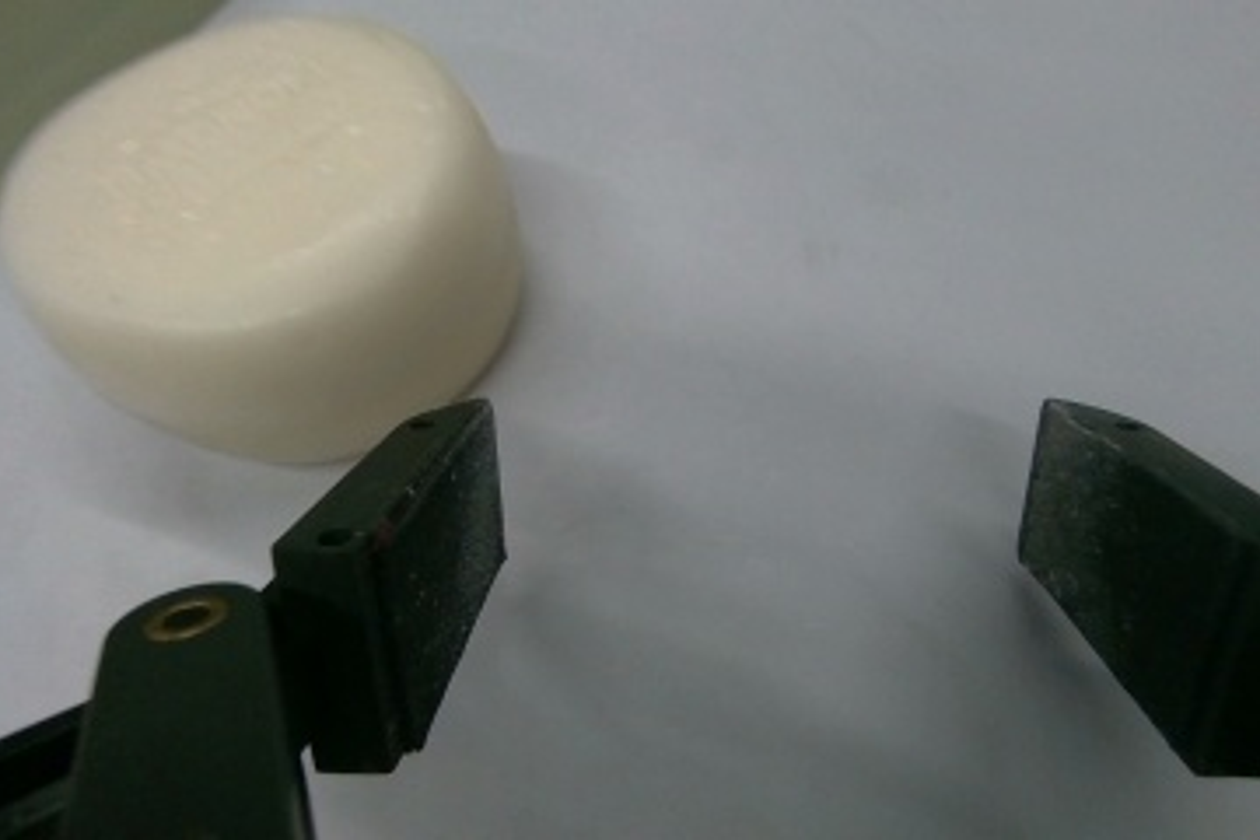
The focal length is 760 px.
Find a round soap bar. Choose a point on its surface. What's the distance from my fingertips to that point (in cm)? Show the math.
Where the fingertips would meet: at (758, 464), depth ≈ 11.2 cm
Round soap bar: at (260, 239), depth ≈ 9.4 cm
Forward = object depth − fingertip depth = 9.4 − 11.2 = -1.8 cm
Right of the fingertips ≈ -6.3 cm
Down from the fingertips ≈ -2.9 cm
Straight-line distance = √(forward² + right² + down²) = √((-1.8)² + (-6.3)² + (-2.9)²) = 7.2 cm
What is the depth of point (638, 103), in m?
0.154
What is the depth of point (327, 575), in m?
0.061
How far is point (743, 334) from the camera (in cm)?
12.8
